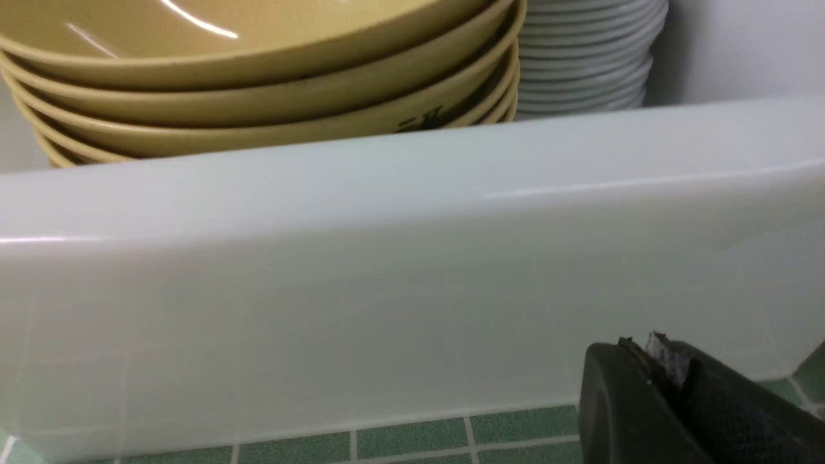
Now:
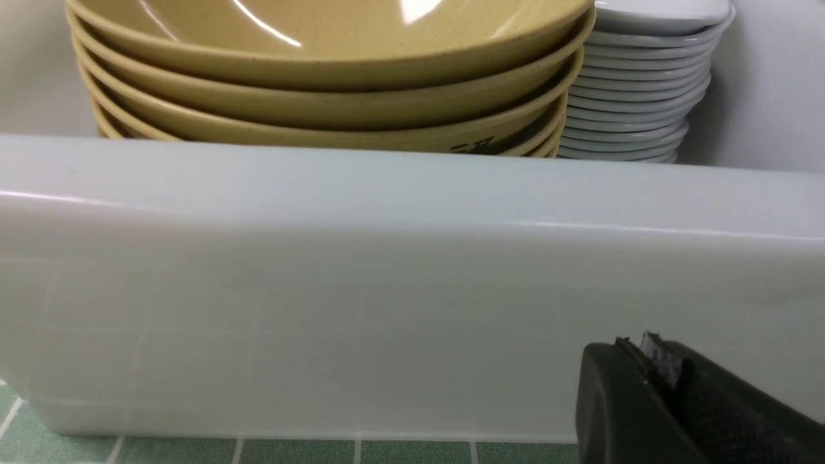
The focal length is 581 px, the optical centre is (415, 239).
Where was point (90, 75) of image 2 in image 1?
[25, 104]
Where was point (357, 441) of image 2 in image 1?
[352, 431]
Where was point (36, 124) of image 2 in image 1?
out of view
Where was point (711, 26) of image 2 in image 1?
out of view
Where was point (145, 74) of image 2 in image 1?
[72, 96]
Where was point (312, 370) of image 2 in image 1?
[291, 368]
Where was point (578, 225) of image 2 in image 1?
[517, 188]
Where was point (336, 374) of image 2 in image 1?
[315, 368]
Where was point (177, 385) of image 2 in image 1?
[161, 401]
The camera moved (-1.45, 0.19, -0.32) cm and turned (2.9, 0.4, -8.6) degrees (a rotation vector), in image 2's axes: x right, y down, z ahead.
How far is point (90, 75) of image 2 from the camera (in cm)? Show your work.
Same point in image 1: (25, 104)
Lens distortion: small
With the camera's turn undone = (25, 104) rotated by (-2.9, -0.4, 8.6) degrees = (46, 78)
Parallax in x = 46 − 90 = -44 px
Pixels from centre = 46 − 415 = -369 px
Depth = (focal length × move right − pixels from centre × move ahead) / parallax = (581 × (-1.45) − (-369) × (-0.32)) / (-44) = (-842.45 − 118.08) / (-44) = -960.53 / (-44) = 21.8 cm
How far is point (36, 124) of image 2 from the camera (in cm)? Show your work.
Same point in image 1: out of view, so can't triangulate
Depth ≈ 25.1 cm
